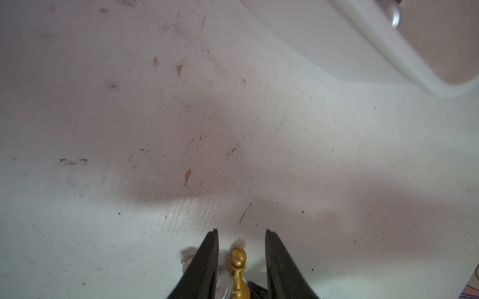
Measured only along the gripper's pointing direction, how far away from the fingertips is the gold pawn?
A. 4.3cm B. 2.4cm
B. 2.4cm
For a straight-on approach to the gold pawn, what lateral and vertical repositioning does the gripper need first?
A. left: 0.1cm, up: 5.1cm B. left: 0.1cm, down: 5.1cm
B. left: 0.1cm, down: 5.1cm
